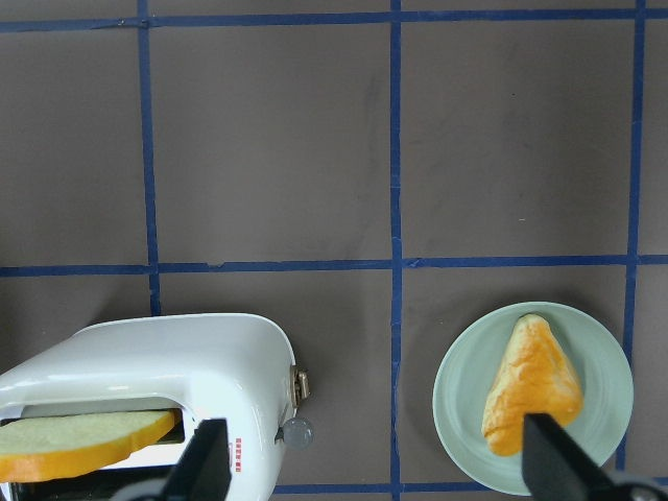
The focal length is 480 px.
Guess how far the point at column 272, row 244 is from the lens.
48.6 centimeters.
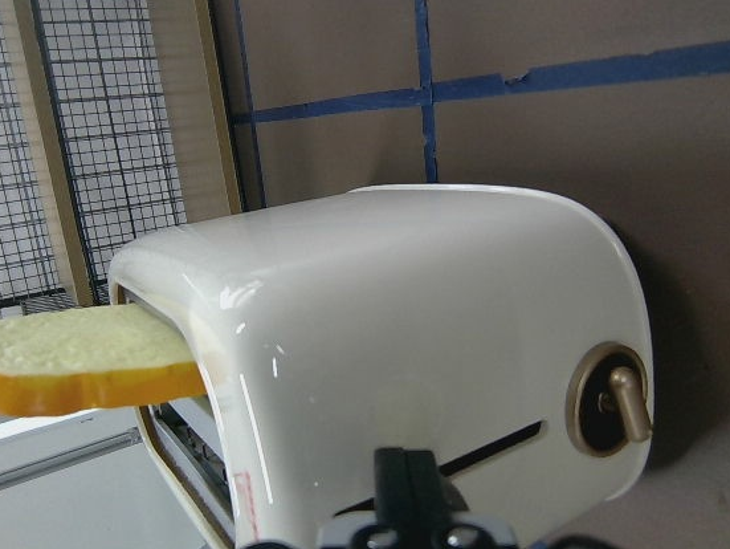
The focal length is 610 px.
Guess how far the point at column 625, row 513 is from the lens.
27.4 centimeters.
